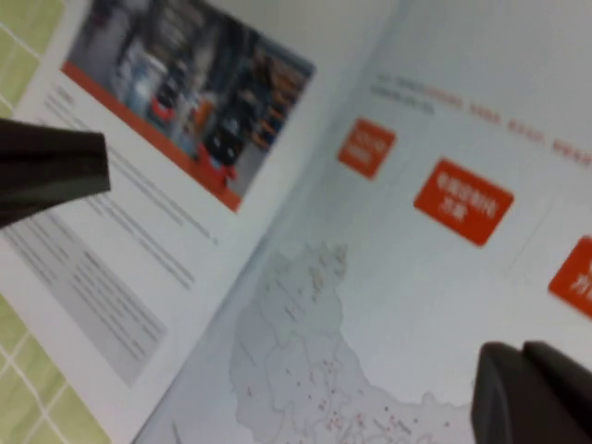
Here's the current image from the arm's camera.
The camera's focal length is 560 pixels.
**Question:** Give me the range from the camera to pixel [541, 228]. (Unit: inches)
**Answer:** approximately 8.6 in

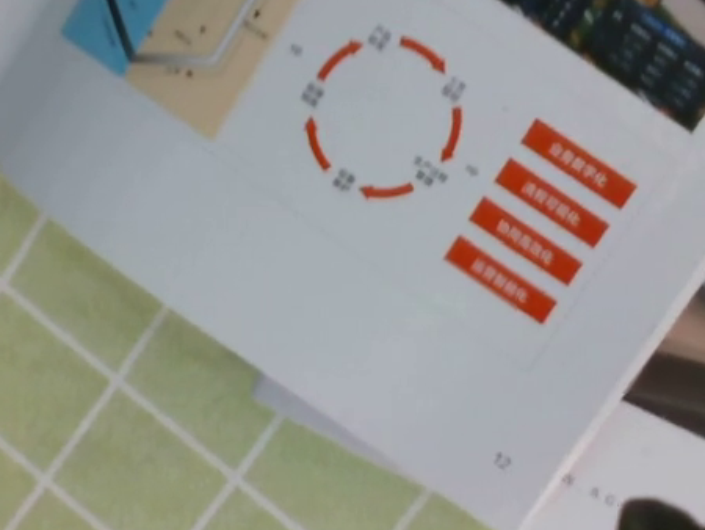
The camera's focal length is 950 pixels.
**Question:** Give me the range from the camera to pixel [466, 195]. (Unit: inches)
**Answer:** approximately 9.7 in

